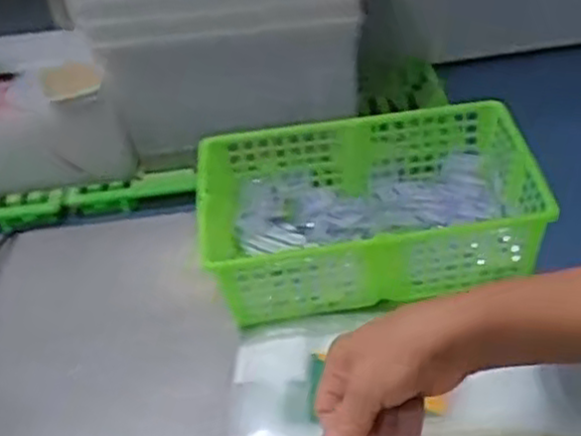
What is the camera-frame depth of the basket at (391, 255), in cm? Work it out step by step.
Opposite edges: (199, 253), (555, 196)
Physical size parallel to the image plane ≈ 38.8 cm
Apparent size = √((555 - 199)² + (253 - 196)²) = 361 px
Focal length ≈ 750 px
Depth = focal length × physical size / apparent size = 750 × 38.8 / 361 = 80.6 cm
